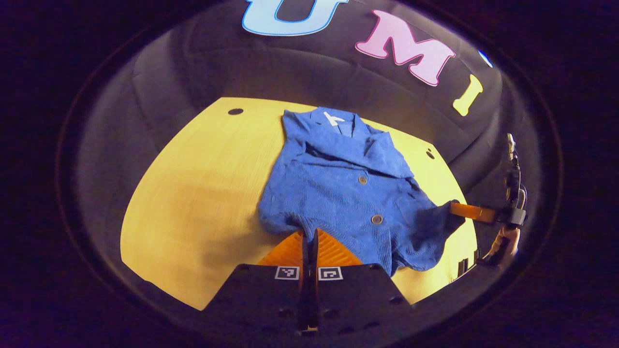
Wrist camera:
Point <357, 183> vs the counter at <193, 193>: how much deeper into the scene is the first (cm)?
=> About 8.2 centimetres.
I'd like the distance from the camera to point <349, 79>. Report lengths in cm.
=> About 40.6 centimetres.
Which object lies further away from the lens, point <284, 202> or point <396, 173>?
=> Point <396, 173>.
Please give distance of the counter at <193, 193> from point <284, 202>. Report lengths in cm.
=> About 18.3 centimetres.
